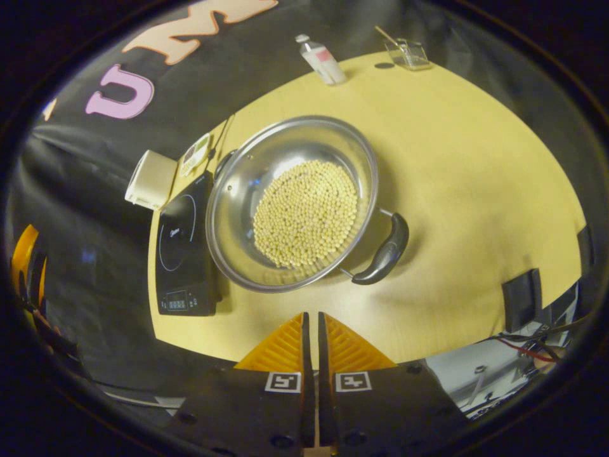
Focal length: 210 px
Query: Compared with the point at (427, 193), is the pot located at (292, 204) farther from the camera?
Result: yes
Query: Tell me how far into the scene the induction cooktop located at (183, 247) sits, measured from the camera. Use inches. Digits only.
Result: 15.7
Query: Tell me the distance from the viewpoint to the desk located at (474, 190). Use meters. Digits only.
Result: 0.197
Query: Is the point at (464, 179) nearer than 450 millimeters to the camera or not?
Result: yes
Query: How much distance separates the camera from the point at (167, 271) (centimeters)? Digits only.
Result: 42.2
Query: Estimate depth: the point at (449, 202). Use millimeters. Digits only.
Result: 213
